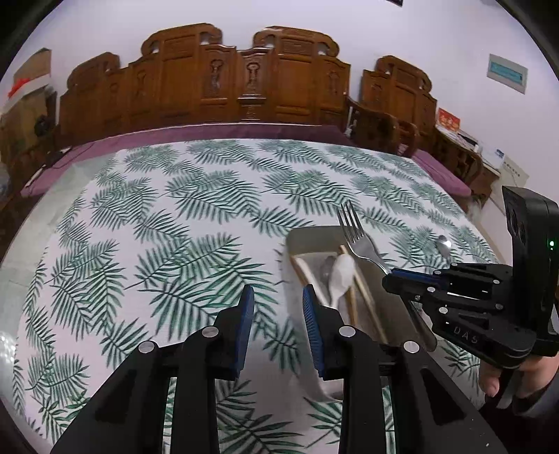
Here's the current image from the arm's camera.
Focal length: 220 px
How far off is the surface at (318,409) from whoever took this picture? around 16.9 centimetres
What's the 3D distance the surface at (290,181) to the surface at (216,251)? around 24.3 centimetres
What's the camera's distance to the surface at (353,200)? around 43.6 centimetres
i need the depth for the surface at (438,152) around 120.5 centimetres
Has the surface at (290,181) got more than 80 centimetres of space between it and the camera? nope
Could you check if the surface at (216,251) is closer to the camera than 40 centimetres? yep
